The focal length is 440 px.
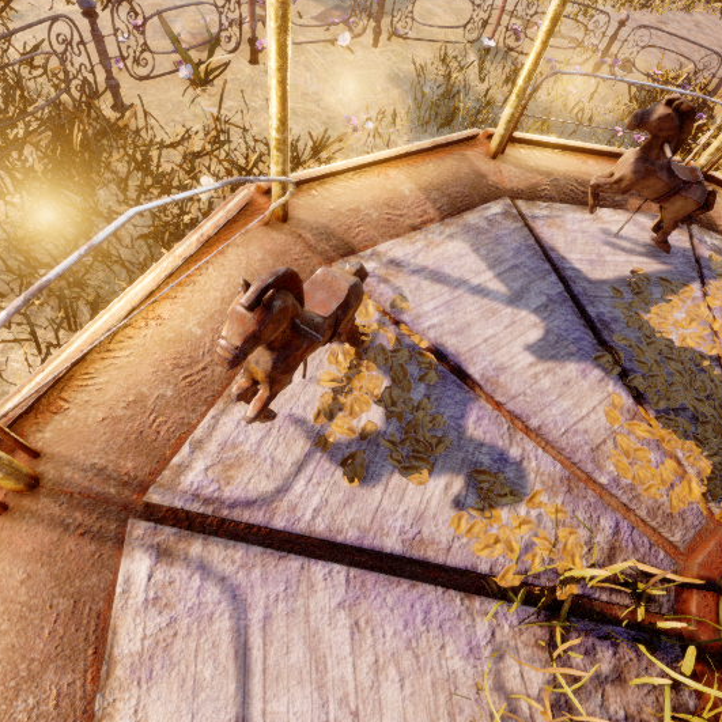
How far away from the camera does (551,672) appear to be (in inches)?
65.6

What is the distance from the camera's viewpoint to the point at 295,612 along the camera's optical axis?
1.80 metres

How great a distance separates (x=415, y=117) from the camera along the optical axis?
634 cm

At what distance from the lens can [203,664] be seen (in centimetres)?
167

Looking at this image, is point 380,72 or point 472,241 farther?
point 380,72

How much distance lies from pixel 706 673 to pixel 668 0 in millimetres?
14683

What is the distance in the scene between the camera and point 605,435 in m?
2.49

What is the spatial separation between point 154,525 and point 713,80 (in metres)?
11.1

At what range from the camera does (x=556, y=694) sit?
1786 mm

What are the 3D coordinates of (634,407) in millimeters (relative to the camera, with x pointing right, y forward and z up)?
(1708, 2604, -291)

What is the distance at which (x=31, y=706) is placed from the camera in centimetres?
152

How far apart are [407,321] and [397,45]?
6.50 metres

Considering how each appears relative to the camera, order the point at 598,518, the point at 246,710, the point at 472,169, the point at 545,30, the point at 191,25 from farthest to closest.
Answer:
the point at 191,25 → the point at 472,169 → the point at 545,30 → the point at 598,518 → the point at 246,710

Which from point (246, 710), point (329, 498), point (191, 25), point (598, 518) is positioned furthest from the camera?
point (191, 25)

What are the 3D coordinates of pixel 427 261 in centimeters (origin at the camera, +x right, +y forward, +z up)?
(46, 296, 67)

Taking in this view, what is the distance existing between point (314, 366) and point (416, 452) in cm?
72

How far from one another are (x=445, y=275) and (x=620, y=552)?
191cm

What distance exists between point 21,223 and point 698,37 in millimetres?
13438

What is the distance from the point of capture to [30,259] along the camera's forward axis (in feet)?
14.3

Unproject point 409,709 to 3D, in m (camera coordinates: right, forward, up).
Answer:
(0.20, 1.70, -1.40)

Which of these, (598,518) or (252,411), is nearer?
(252,411)

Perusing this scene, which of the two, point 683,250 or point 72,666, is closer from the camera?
point 72,666

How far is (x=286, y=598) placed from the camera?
5.96 feet
